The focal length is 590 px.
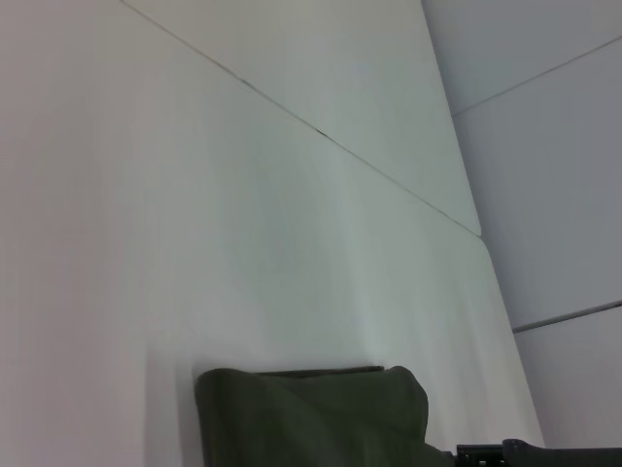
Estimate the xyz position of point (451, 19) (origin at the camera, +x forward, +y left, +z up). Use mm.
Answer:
(1018, -251, 370)

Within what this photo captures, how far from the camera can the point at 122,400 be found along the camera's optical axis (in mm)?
274

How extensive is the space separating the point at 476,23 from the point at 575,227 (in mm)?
382

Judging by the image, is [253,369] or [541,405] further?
[541,405]

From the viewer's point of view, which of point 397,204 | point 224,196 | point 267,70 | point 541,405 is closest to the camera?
point 224,196

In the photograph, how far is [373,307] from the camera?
0.514 metres

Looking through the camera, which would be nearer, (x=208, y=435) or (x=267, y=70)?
(x=208, y=435)

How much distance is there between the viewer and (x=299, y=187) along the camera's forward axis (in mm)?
478

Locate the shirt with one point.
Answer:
(311, 418)

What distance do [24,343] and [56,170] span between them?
87mm

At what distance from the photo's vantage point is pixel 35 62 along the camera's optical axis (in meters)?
0.299

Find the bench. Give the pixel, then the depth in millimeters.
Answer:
[243,195], 409 millimeters

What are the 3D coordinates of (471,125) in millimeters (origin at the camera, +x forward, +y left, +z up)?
(964, -271, 179)

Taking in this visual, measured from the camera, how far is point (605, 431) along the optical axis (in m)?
0.781

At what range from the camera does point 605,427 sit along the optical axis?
782mm

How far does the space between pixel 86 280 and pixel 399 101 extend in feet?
1.906

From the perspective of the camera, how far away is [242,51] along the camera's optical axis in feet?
1.561

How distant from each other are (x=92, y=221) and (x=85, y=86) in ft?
0.261

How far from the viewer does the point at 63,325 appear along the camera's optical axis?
26.3 cm
